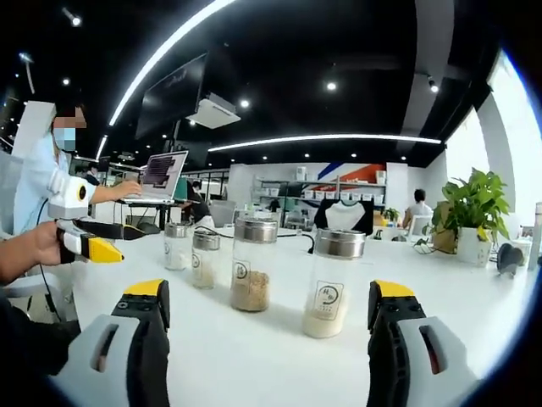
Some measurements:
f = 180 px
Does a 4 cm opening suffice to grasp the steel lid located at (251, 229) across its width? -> yes
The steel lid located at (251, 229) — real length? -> It's 5.0 cm long.
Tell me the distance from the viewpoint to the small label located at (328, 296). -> I'd say 14.8 cm.
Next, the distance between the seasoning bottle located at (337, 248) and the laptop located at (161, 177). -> ~86.6 cm
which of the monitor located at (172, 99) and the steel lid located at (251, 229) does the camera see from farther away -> the monitor
